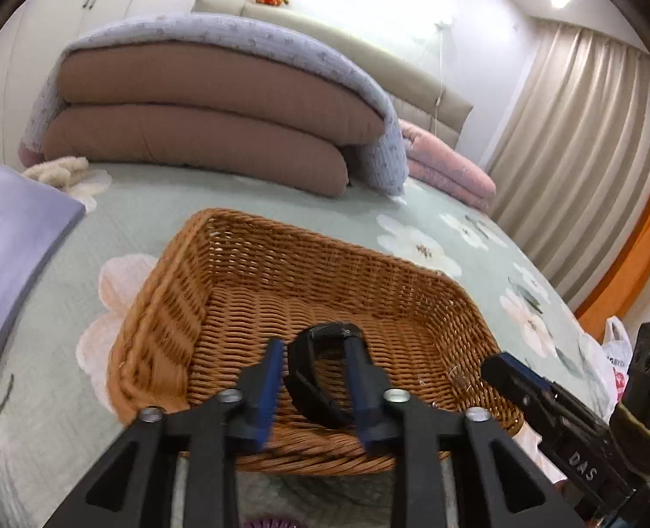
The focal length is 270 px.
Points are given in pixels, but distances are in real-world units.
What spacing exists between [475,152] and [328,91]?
6.667 ft

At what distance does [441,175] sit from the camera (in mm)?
1120

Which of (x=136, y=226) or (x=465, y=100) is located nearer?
(x=136, y=226)

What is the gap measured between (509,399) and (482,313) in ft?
1.035

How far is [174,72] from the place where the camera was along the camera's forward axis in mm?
283

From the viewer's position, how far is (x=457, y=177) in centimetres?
112.4

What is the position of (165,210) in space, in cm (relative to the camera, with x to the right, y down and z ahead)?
(-19.9, -7.0, 28.8)

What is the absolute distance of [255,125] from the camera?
39.3 centimetres

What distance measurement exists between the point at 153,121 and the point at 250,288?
33.3 centimetres

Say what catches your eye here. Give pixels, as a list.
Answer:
- watch (322,368)

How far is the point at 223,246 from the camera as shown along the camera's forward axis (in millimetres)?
216

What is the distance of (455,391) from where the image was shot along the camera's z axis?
21.7 centimetres

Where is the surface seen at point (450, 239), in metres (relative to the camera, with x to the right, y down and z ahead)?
(0.316, -0.063, 0.619)

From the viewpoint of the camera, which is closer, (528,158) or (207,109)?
(207,109)

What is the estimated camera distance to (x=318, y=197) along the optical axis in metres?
0.488

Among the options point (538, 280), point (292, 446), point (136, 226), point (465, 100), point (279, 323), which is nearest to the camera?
point (292, 446)

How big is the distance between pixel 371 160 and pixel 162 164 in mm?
426

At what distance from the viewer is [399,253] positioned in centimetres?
42.8
